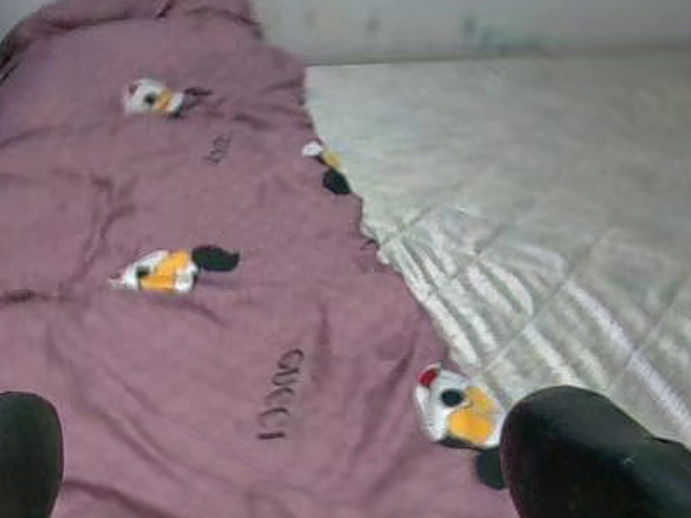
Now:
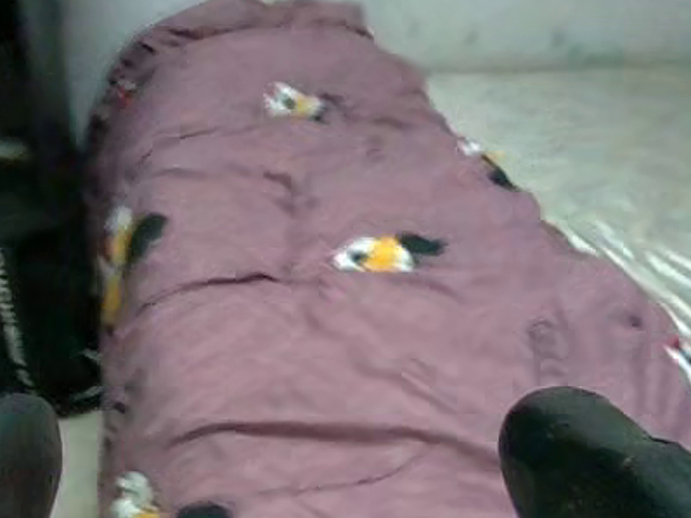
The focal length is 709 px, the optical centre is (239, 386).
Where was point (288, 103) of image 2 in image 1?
[149, 98]
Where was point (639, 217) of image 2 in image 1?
[480, 225]
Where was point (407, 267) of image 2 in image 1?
[184, 286]
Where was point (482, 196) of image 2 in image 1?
[304, 204]
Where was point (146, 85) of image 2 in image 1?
[5, 80]
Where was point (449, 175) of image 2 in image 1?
[279, 180]
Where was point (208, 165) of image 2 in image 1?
[33, 169]
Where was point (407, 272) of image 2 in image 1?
[181, 292]
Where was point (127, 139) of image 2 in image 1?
out of view
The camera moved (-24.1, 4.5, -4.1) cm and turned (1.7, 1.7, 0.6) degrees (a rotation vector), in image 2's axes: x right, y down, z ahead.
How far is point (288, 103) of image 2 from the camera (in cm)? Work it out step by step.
In image 1: (149, 98)
Lens distortion: small
Corrected for the turn = (149, 98) rotated by (-1.7, -1.7, -0.6) degrees = (126, 122)
Shift in x = 126 - 288 = -162 px
Pixels from centre = 126 - 239 = -113 px
Depth = (focal length * move right - pixels from centre * move ahead) / shift = (709 * (-24.1) - (-113) * (-4.1)) / (-162) = (-17086.9 - 463.3) / (-162) = -17550.2 / (-162) = 108.3 cm
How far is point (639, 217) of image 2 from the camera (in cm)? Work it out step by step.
In image 1: (480, 225)
Lens distortion: small
Corrected for the turn = (480, 225) rotated by (-1.7, -1.7, -0.6) degrees = (454, 246)
Shift in x = 454 - 639 = -185 px
Pixels from centre = 454 - 239 = 215 px
Depth = (focal length * move right - pixels from centre * move ahead) / shift = (709 * (-24.1) - 215 * (-4.1)) / (-185) = (-17086.9 - (-881.5)) / (-185) = -16205.4 / (-185) = 87.6 cm
